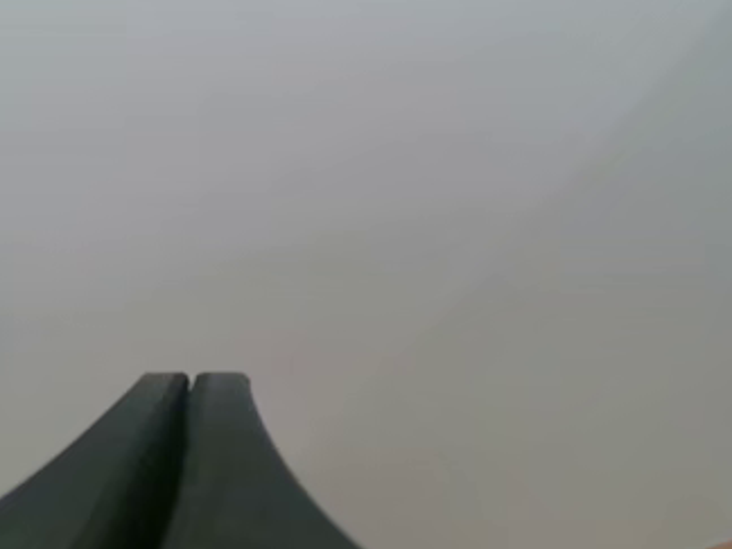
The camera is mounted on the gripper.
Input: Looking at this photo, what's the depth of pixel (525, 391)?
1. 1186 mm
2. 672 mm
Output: 2
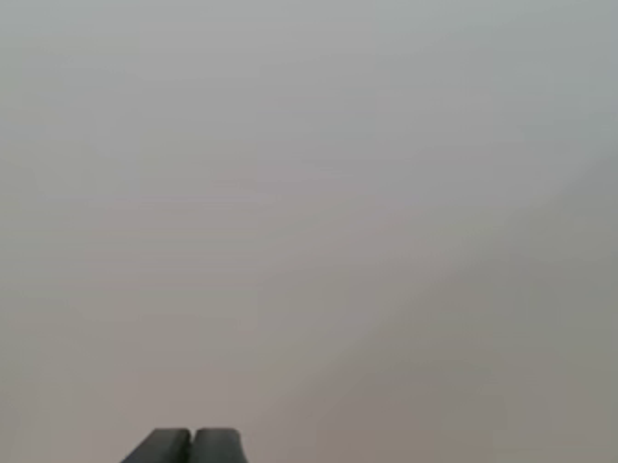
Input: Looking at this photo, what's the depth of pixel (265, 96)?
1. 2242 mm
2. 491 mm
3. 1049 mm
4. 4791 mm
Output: 2
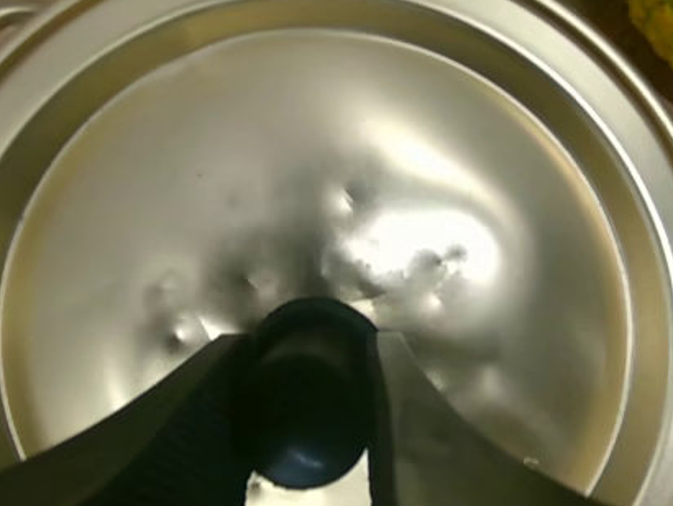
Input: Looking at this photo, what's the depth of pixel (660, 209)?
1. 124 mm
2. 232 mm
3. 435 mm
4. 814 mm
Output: 1
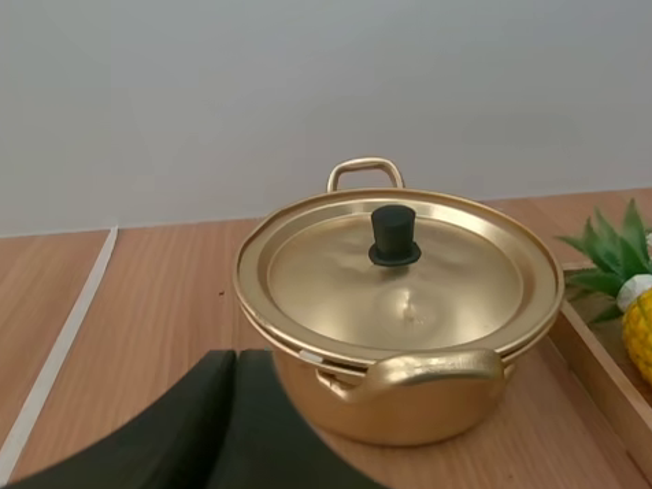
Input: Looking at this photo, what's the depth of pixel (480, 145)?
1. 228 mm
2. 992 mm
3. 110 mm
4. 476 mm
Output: 4
